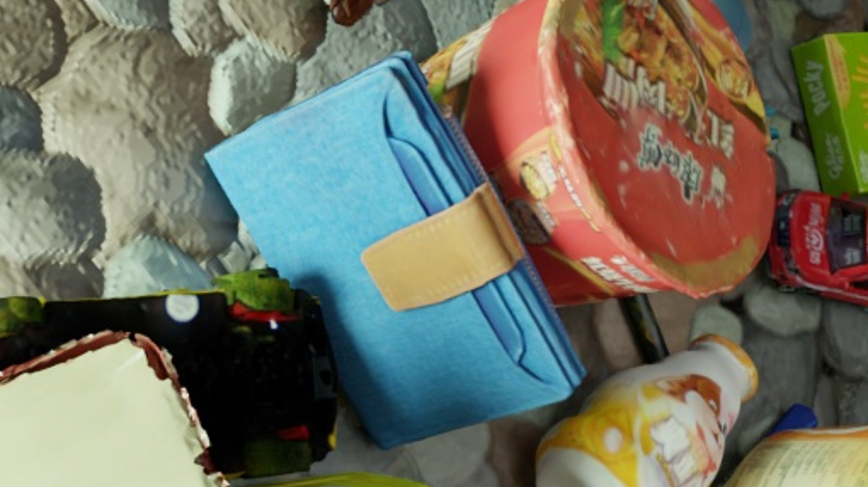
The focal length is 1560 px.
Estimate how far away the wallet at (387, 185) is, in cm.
55.5
